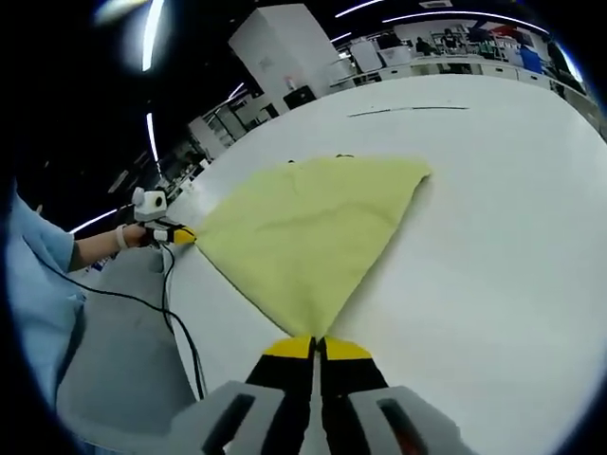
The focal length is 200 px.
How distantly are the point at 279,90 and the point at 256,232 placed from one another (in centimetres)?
310.1

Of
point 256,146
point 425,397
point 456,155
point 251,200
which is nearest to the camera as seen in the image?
point 425,397

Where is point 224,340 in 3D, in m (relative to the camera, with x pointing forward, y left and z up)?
(0.156, 0.084, -0.090)

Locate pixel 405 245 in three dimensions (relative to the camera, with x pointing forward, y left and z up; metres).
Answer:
(0.136, -0.066, -0.001)

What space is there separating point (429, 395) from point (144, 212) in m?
0.504

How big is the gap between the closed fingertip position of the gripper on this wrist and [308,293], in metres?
0.028

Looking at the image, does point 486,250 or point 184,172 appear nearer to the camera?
point 486,250

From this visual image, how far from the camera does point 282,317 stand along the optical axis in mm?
141

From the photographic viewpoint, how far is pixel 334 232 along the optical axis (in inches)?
6.52

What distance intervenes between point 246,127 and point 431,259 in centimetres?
657.8

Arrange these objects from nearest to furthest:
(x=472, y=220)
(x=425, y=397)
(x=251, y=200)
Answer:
(x=425, y=397), (x=472, y=220), (x=251, y=200)

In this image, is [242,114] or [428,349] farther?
[242,114]

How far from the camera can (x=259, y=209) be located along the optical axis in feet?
0.896

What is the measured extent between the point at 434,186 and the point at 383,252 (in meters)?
0.087

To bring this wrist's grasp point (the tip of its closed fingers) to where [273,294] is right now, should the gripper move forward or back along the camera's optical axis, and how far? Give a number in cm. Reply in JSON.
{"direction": "forward", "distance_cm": 3.0}

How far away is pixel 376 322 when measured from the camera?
0.111 metres

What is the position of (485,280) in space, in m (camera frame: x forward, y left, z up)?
(0.088, -0.105, -0.022)

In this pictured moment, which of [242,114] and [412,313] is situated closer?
[412,313]

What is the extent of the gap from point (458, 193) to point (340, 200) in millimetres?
113

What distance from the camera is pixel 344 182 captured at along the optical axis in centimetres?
20.8

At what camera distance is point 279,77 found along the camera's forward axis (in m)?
2.087

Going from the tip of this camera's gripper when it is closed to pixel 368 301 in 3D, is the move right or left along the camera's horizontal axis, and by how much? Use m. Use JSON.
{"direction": "right", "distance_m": 0.024}

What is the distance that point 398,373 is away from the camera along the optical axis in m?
0.085

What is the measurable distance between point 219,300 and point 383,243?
0.177m

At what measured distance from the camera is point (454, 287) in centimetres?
9.8

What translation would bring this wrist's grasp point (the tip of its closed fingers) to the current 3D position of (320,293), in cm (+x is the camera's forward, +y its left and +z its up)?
(0.8, 0.7, 2.1)

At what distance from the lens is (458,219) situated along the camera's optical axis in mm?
124
